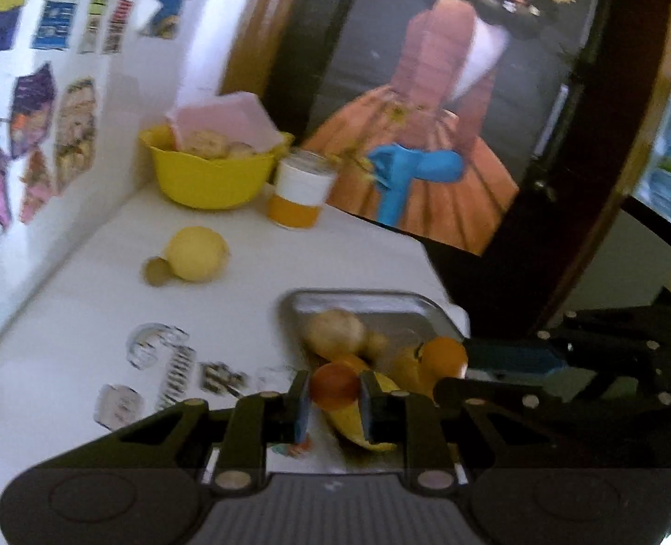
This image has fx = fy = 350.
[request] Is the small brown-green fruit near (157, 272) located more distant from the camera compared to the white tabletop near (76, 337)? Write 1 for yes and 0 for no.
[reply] 1
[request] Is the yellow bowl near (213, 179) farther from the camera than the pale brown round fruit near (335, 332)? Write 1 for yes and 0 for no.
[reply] 1
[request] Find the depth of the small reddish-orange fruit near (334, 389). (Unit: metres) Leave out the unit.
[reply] 0.143
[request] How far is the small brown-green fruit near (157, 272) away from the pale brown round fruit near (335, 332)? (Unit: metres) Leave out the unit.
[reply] 0.174
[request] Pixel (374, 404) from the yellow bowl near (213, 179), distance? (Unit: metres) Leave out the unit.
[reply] 0.367
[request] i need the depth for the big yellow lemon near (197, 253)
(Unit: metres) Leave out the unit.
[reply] 0.304
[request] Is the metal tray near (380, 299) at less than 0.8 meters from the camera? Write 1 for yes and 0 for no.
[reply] 1
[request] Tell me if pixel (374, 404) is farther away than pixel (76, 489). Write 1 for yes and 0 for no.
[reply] 1
